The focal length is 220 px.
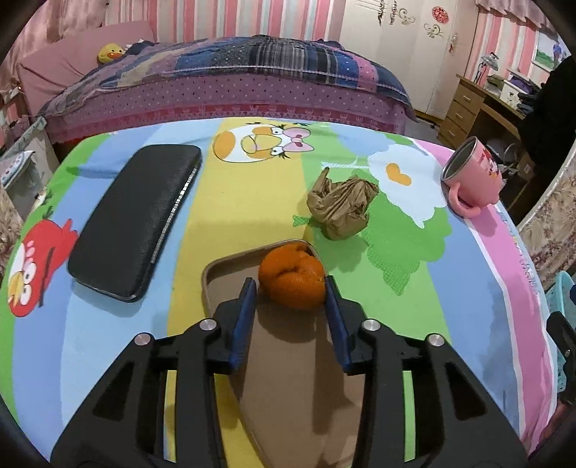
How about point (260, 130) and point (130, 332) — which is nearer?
point (130, 332)

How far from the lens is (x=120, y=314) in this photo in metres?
0.11

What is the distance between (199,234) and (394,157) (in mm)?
240

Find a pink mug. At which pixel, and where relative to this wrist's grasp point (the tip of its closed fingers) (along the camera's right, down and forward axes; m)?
[471, 177], offset (0.210, -0.094, 0.055)

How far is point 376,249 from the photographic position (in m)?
0.16

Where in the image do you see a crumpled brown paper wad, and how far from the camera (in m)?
(340,206), 0.142 m

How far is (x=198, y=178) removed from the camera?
19.1 centimetres

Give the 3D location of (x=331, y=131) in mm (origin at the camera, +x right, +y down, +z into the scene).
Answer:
(54, -121, 253)

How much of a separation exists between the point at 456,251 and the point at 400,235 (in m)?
0.07

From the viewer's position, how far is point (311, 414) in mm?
87

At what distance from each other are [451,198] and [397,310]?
0.17 m

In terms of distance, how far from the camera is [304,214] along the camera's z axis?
17.6 centimetres

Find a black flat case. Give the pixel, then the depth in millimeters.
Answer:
(137, 219), 138 millimeters

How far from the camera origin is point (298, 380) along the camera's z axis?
9.9 cm

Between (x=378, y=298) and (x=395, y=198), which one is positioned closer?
(x=378, y=298)

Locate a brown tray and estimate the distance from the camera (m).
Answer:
(288,352), 0.109 m

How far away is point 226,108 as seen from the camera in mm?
811

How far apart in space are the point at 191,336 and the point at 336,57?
3.388 feet

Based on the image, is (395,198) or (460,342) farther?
(395,198)

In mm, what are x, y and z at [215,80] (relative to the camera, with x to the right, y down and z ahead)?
(-289, -597, 712)

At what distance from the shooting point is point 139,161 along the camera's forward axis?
0.573 ft

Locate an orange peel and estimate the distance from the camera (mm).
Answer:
(292, 268), 111 mm
